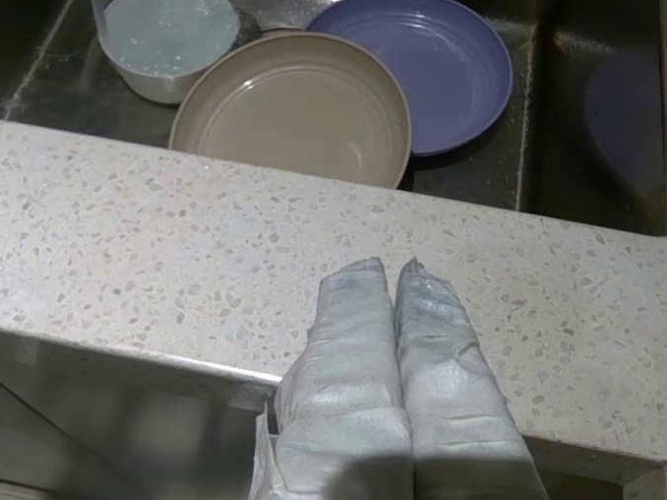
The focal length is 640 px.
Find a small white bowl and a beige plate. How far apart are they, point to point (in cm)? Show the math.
Small white bowl: at (168, 32), depth ≈ 56.3 cm
Beige plate: at (295, 106), depth ≈ 53.2 cm
Difference across the image ≈ 13.8 cm
Depth difference = 56.3 - 53.2 = 3.1 cm
Straight-line distance = √(difference across the image² + depth difference²) = √(13.8² + 3.1²) = 14.1 cm
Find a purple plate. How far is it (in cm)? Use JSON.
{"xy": [426, 34], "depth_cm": 60.5}
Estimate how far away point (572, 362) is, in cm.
24.2
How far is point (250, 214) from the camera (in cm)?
26.7
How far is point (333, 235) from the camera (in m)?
0.263
